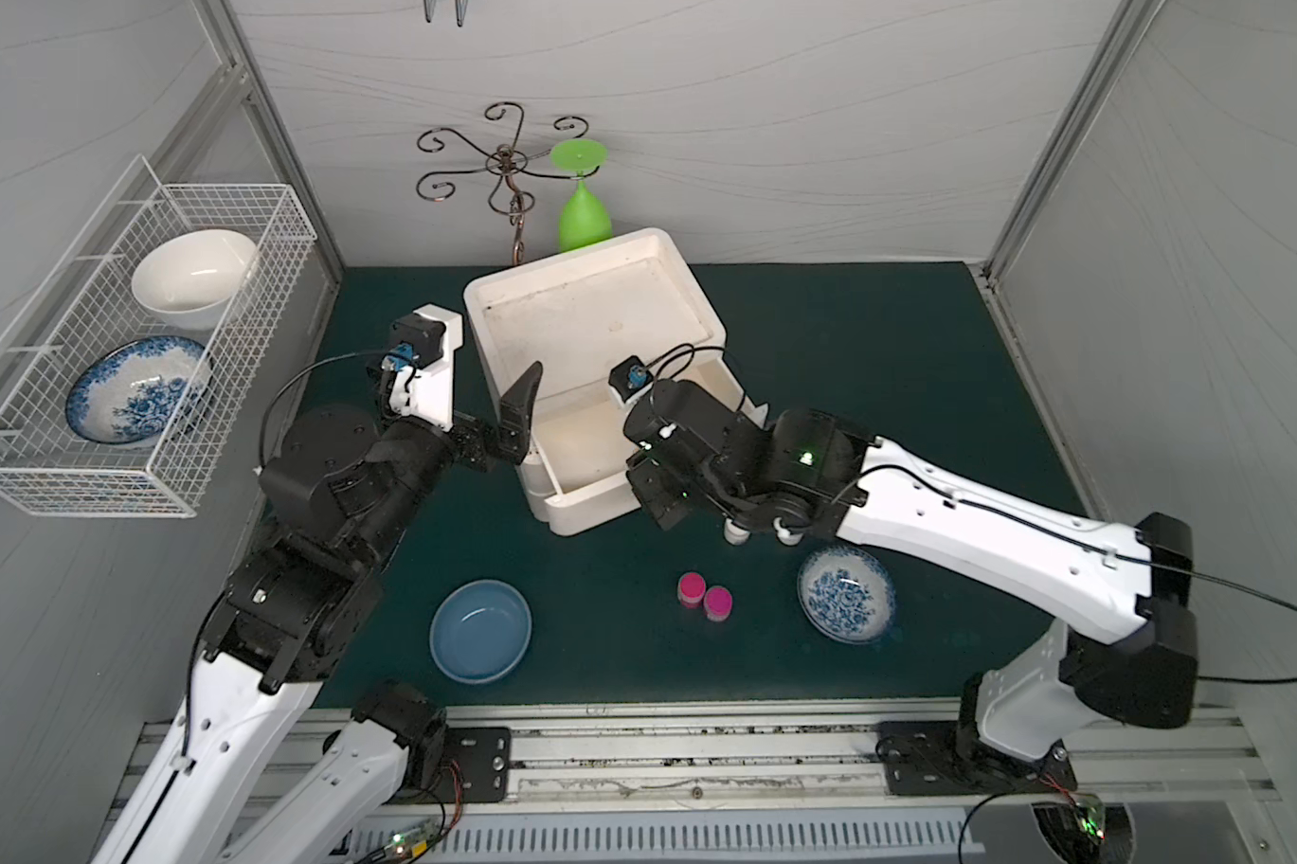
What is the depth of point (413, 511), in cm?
51.5
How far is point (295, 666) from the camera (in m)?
0.423
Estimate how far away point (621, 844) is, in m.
0.707
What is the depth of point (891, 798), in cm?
73.8
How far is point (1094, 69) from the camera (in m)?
0.974
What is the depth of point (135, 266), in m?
0.709
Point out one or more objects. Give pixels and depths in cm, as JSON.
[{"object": "white wire basket", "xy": [115, 378], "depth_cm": 64.8}, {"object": "blue patterned bowl in basket", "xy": [142, 389], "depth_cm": 66.3}, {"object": "white bowl in basket", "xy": [191, 279], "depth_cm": 74.7}, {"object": "plain blue bowl", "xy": [480, 631], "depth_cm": 82.1}, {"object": "aluminium base rail", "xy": [551, 759], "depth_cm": 75.9}]
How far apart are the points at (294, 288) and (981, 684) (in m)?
0.817
